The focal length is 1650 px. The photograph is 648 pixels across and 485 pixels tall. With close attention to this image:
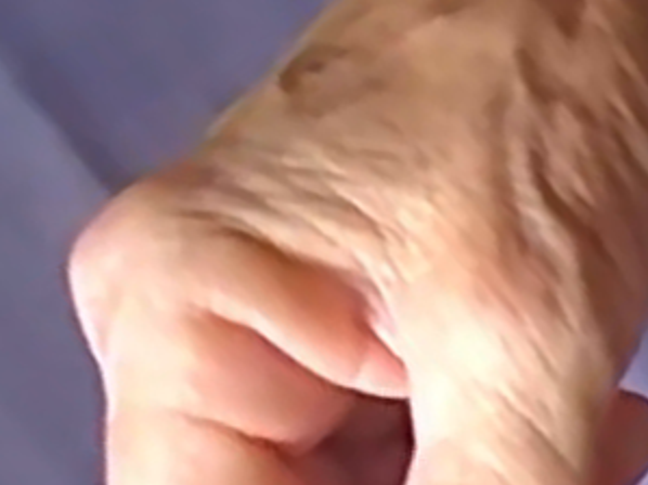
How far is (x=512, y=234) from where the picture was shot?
183 mm

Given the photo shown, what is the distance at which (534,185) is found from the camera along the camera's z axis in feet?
0.608

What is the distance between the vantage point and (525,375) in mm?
180

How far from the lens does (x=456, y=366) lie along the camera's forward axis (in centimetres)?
18.3

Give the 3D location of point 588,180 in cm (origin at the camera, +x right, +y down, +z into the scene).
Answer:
(3.0, -0.7, 18.7)

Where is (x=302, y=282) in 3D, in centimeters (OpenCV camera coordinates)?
(-0.2, 0.5, 19.0)

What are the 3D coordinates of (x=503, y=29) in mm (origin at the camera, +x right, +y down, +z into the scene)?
(21, -25, 193)

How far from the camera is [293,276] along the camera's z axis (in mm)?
190

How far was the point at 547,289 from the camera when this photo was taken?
0.180 metres

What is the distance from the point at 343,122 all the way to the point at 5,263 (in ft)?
0.433

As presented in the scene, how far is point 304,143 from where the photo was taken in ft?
0.631

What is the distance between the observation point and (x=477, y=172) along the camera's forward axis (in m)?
0.187

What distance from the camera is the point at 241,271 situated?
189 mm
